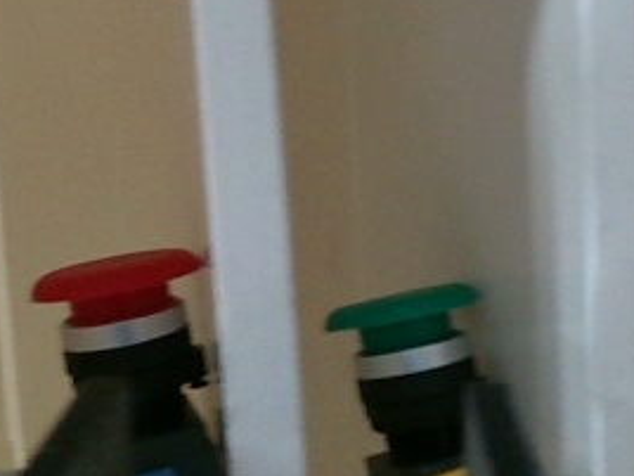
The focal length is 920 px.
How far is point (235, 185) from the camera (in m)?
0.137
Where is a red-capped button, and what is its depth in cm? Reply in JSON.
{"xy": [124, 287], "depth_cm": 20.4}
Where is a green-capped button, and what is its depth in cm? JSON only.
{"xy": [398, 323], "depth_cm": 22.1}
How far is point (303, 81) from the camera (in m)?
0.317
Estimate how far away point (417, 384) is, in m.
0.217
